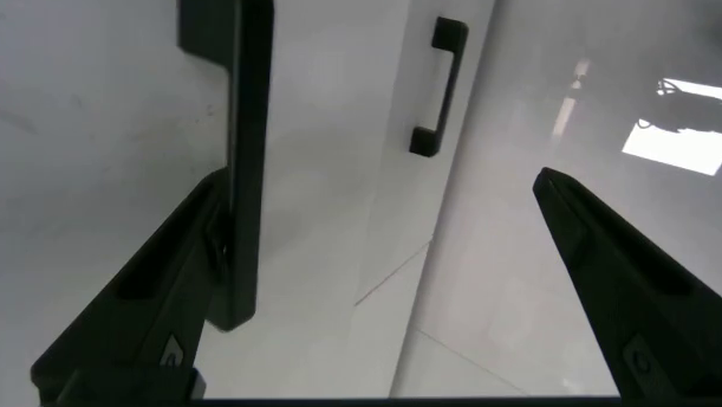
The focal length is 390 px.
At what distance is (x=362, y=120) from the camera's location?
23.1 centimetres

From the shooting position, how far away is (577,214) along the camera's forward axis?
0.341ft

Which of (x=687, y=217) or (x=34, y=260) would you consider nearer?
(x=34, y=260)

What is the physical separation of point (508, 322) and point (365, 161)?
38.3cm

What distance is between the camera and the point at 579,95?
0.410 metres

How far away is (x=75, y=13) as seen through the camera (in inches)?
4.17

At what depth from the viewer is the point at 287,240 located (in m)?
0.212

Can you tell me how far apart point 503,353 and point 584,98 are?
34.7cm

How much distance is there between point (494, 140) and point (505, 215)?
96 mm

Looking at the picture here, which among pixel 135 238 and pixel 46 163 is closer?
pixel 46 163

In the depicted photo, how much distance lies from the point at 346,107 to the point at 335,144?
22 mm

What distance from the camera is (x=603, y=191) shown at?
421 millimetres

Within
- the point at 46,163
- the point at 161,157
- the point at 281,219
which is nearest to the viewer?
the point at 46,163

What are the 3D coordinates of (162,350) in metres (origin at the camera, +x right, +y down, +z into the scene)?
(-0.038, 0.028, 0.074)

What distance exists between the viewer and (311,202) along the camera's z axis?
21.9 cm

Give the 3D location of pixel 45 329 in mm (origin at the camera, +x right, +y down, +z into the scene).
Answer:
(-104, 42, 128)

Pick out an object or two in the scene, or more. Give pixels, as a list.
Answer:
- drawer handle (244, 155)

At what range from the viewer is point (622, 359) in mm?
87
